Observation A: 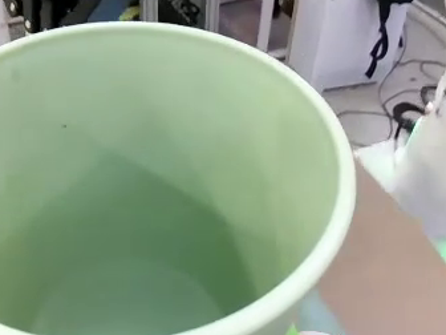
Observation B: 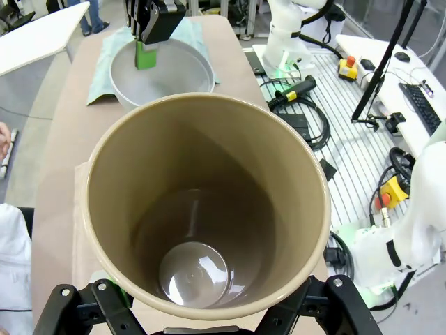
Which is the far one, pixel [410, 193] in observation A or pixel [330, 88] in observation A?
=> pixel [330, 88] in observation A
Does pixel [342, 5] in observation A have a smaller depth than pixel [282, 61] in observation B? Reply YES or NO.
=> NO.
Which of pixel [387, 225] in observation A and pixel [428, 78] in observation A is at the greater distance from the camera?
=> pixel [428, 78] in observation A
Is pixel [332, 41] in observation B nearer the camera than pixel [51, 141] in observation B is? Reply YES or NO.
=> NO.
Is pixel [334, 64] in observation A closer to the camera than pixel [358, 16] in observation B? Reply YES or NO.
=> YES.
